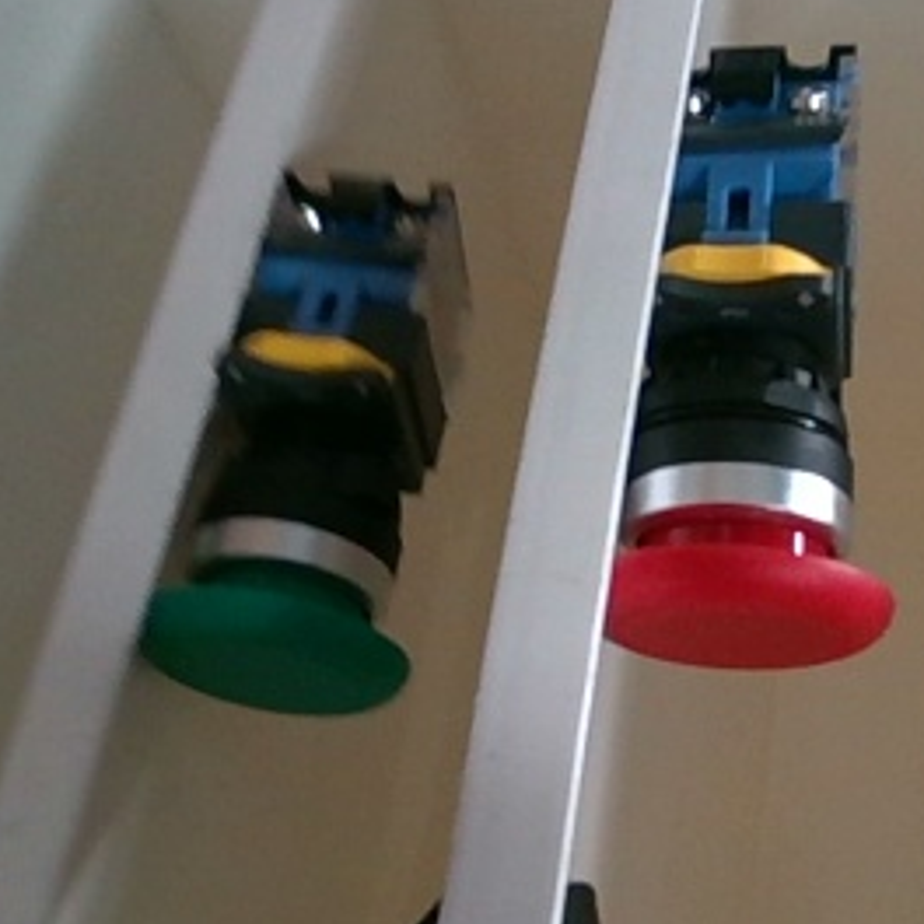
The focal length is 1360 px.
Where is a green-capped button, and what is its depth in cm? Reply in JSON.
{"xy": [271, 635], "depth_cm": 17.9}
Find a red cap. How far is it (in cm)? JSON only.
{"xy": [719, 589], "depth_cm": 16.6}
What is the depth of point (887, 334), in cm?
31.0
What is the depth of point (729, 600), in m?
0.166
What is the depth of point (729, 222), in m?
0.180
